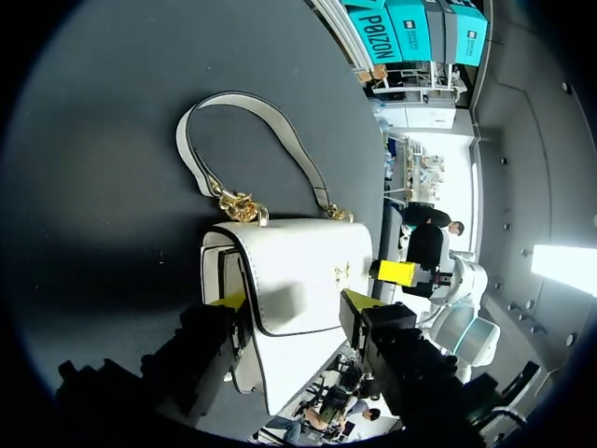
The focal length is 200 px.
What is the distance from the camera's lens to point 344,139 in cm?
32.2

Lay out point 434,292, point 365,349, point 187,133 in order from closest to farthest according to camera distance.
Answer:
point 365,349 → point 187,133 → point 434,292

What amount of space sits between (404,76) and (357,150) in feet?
12.164

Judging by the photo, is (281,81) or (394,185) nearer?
(281,81)

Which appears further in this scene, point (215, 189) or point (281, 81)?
point (281, 81)

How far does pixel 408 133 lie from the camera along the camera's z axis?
412.2cm

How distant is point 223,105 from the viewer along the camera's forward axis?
119 millimetres

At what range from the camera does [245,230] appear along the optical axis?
0.367ft

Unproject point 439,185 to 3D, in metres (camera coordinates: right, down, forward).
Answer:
(3.733, -0.982, 4.166)

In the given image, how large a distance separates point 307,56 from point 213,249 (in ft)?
0.889

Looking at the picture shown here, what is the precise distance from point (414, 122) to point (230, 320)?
514.9 centimetres

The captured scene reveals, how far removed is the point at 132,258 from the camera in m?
0.079

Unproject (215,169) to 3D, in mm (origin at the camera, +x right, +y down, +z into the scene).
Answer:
(-56, -36, 124)

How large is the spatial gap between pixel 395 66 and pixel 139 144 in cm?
387.5

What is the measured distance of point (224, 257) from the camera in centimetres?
10.9

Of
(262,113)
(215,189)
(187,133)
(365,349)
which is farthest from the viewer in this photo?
(262,113)

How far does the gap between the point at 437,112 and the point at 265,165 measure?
4.791 meters

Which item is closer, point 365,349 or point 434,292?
point 365,349

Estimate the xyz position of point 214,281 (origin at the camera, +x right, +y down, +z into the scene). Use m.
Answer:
(-0.053, 0.037, 0.113)

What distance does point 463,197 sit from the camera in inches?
150.29

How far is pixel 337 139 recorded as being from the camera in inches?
11.55

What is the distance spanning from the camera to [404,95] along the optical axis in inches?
118.39

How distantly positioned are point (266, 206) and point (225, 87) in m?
0.107
